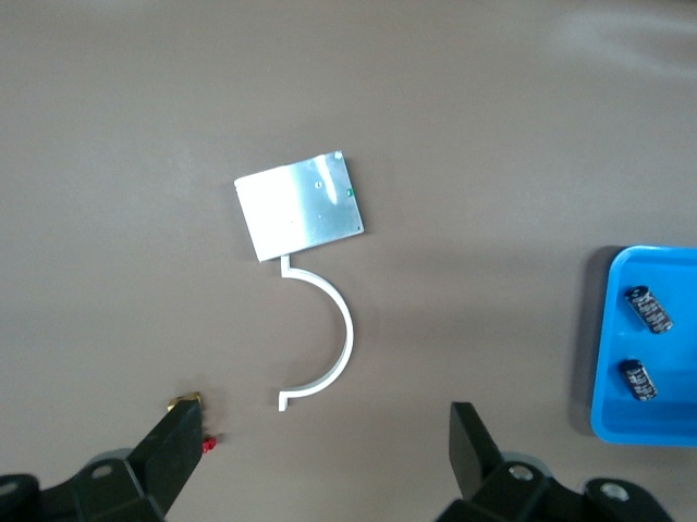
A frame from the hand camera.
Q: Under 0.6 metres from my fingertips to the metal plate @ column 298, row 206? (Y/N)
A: Y
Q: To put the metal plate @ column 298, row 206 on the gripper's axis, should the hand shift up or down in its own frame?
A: up
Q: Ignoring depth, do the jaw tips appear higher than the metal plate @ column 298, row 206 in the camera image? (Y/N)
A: N
